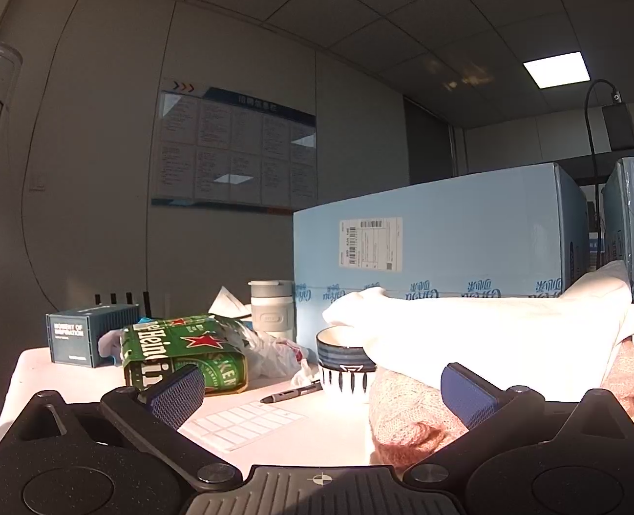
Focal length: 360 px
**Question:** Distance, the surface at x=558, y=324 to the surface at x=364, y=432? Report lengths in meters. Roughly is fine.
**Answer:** around 0.22 m

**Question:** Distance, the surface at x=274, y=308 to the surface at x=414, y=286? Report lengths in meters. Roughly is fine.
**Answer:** around 0.26 m

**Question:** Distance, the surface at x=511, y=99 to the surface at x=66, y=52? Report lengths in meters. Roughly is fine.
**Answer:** around 3.75 m

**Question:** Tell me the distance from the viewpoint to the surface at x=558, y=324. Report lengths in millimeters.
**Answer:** around 168 mm

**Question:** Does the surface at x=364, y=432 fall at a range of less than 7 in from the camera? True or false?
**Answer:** false

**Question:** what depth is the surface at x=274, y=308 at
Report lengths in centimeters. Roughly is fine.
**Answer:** around 62 cm

